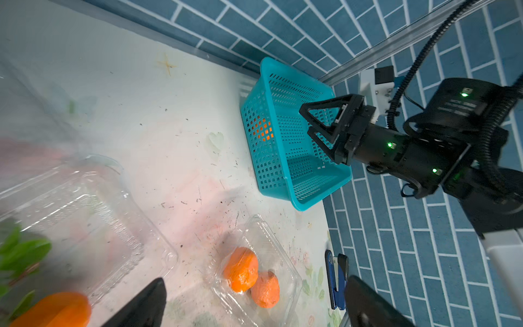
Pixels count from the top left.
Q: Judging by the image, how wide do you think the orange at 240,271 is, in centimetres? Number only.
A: 5.4
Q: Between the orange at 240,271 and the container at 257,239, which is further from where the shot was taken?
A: container
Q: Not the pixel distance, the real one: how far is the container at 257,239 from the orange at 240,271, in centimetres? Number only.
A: 10.0
